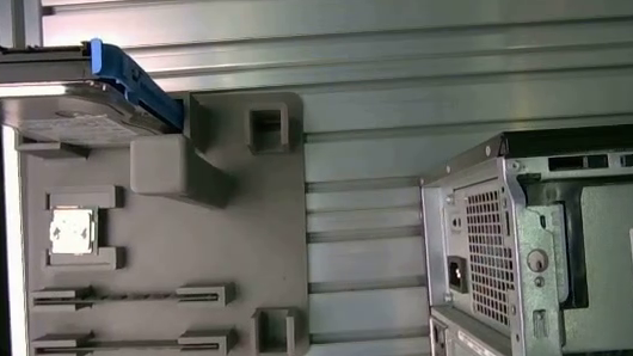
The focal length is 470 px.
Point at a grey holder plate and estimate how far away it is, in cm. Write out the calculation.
Location: (185, 280)
Endpoints: (25, 232), (304, 224)
Size in pixels = √((304 - 25)² + (232 - 224)²) = 279 px
Actual size ≈ 22.1 cm
Distance from the camera = focal length · actual size / size in pixels = 470 · 22.1 / 279 = 37.2 cm
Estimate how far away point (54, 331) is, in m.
0.367
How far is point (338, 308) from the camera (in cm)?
37.3
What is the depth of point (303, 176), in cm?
37.4
